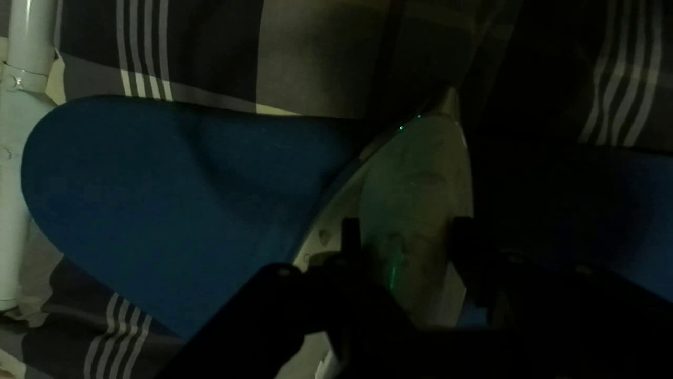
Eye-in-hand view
How much distance lies between the spot at <72, 99> and the iron at <420, 162>, point to point? Use millimeters. A rough figure will do.
270 mm
Based on this photo, what's the distance between the spot at <222, 35> and the spot at <279, 172>? Use millimeters. A rough figure will do.
95 mm
Is the iron at <420, 162> less than 400 mm out from the lens?
yes
Along the viewing direction, how far away is the spot at <86, 285>? Use millimeters. A rough figure will do.
316 mm
If I'm looking through this camera, how far away is the spot at <279, 172>? Use millimeters. A rough figure will do.
254 mm
